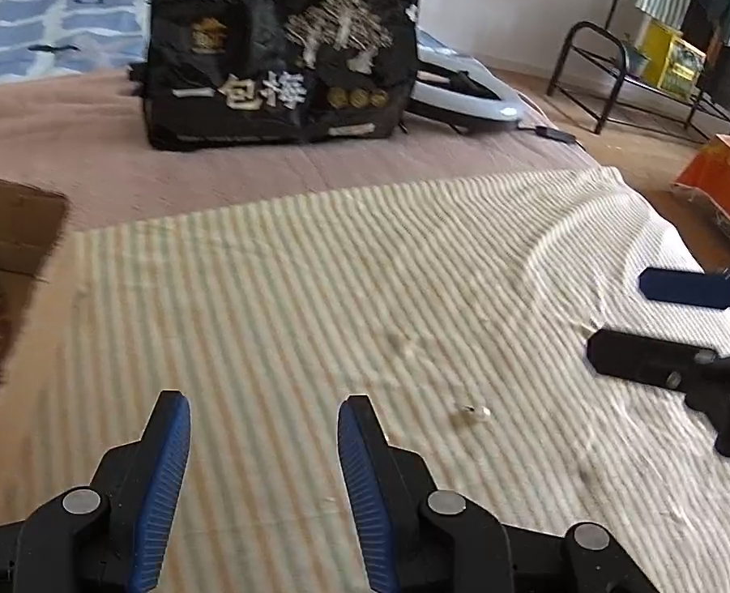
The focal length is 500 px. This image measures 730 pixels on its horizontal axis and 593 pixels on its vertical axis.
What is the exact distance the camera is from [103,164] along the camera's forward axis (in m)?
0.335

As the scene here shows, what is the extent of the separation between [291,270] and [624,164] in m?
1.748

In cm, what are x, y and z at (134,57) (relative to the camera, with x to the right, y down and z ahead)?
(-27.1, -29.7, 51.6)

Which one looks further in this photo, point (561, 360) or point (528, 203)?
point (528, 203)

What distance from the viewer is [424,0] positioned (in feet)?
5.475

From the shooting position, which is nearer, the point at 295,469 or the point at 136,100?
the point at 295,469

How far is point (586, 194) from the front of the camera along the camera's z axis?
50.6cm

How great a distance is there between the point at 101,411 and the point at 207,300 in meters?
0.090

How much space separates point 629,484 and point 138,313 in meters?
0.305

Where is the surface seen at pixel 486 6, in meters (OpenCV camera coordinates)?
(0.561, -1.169, 1.783)

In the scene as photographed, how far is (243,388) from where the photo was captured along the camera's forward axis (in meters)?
0.237

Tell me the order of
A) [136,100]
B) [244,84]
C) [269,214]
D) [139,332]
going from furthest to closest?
[136,100]
[244,84]
[269,214]
[139,332]

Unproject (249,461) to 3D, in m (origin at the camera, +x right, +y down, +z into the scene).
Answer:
(-0.049, 0.074, 0.211)

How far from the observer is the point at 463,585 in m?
0.061

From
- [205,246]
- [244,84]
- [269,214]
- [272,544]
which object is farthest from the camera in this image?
[244,84]

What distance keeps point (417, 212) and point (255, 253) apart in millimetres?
141

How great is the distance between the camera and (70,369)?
213 millimetres

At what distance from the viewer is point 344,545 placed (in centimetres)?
19.7

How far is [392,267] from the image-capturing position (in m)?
0.330

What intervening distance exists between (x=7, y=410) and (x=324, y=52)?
0.359m

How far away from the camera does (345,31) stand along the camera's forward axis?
1.246ft

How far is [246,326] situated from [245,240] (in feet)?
0.231

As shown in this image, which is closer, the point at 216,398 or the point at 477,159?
the point at 216,398
